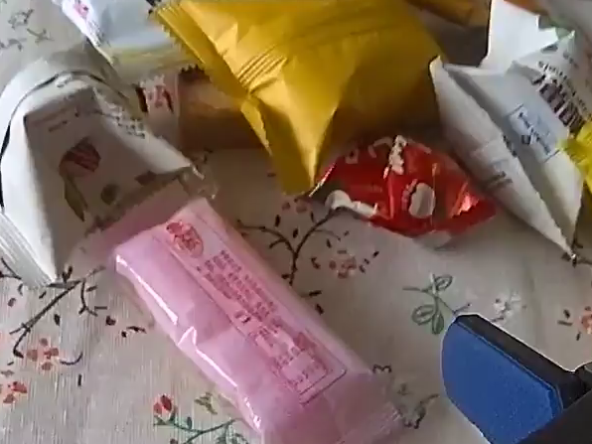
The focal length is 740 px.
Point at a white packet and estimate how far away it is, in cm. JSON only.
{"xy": [55, 165], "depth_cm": 22.0}
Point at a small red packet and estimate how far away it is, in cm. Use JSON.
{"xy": [397, 183], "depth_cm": 22.2}
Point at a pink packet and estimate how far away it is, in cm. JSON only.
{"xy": [314, 407], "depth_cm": 18.5}
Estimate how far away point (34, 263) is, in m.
0.222
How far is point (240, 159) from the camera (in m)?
0.269
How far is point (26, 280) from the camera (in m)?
0.231
